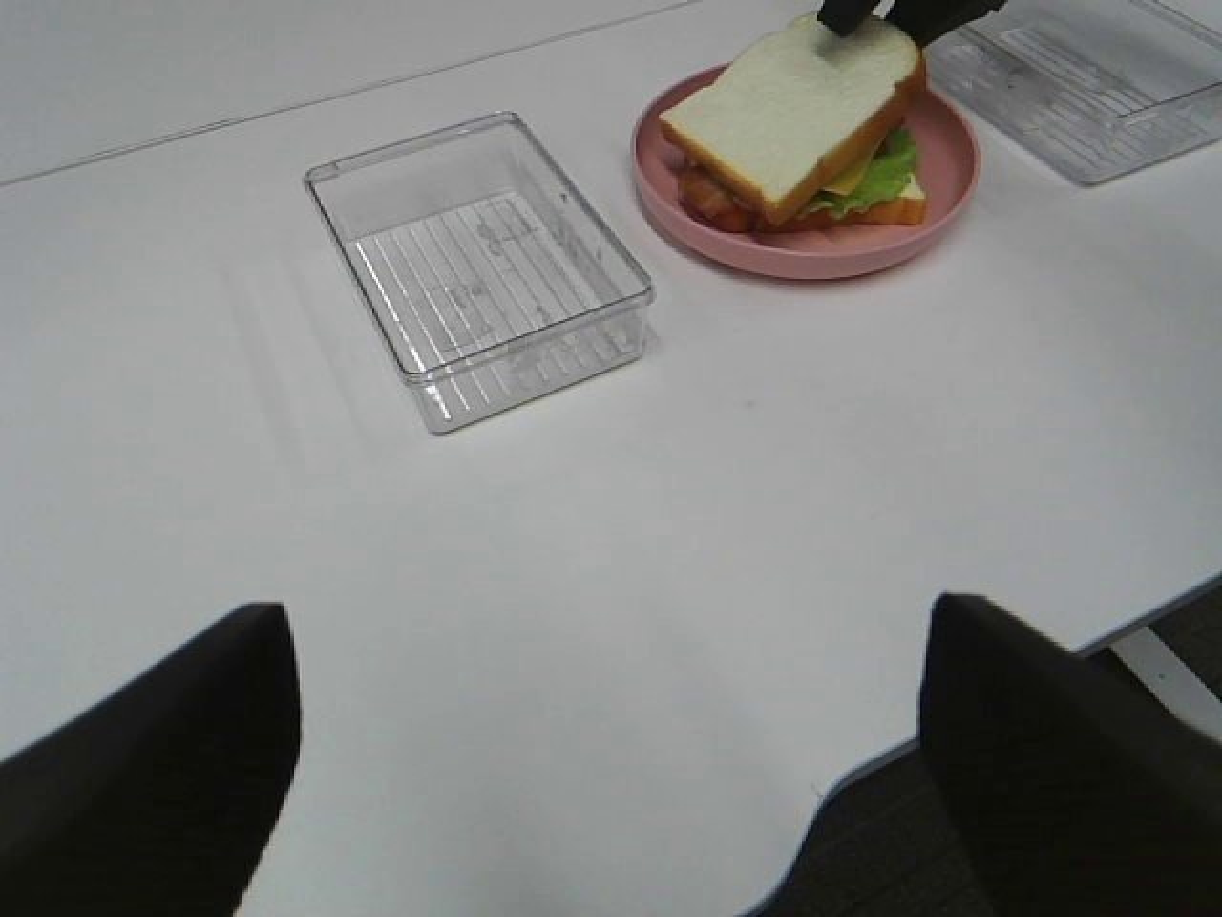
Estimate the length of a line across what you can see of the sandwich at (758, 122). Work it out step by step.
True size ≈ 13.6 cm
Edge pixels: (661, 122), (902, 122)
Apparent size = 902 − 661 = 241 px
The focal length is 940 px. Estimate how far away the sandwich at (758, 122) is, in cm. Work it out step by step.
Depth = focal length × true size ÷ apparent size = 940 × 13.6 ÷ 241 = 53.0 cm
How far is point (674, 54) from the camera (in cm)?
70.9
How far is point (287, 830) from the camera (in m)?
0.350
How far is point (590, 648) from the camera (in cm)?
39.2
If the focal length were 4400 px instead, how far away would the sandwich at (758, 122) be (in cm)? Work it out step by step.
Depth = focal length × true size ÷ apparent size = 4400 × 13.6 ÷ 241 = 248.3 cm
